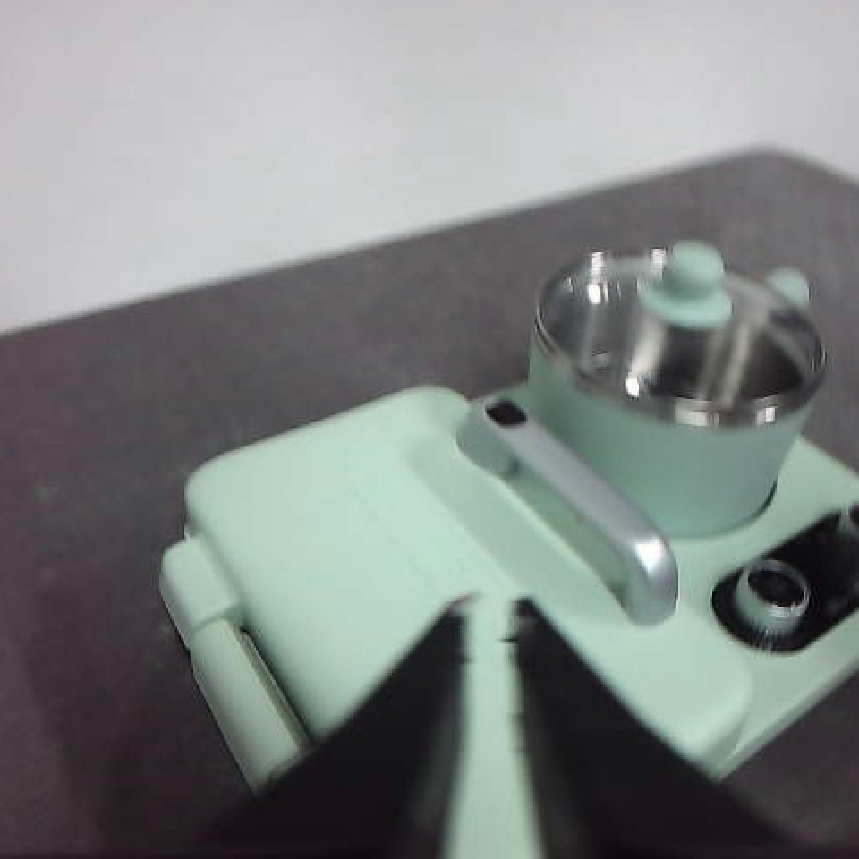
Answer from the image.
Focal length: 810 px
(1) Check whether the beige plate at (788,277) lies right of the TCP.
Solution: No beige plate in this image
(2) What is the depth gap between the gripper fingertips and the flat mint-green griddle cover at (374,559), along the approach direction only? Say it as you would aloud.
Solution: Twenty-three centimetres
